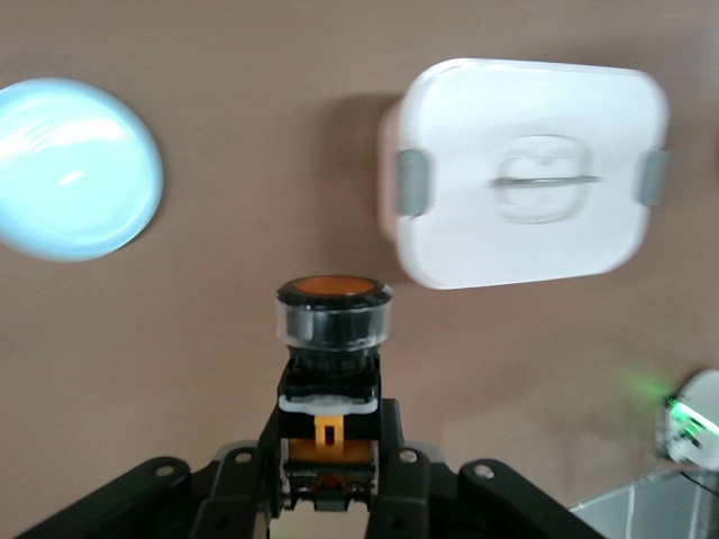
- Ignore everything else; how wide is the orange switch? Report lengths in centimeters.
- 3.3 cm
- For this image, determine the depth of the light blue plate. Report lengths in centimeters.
- 47.8 cm
- The white box and the orange switch: which of them is farther from the lens?
- The white box
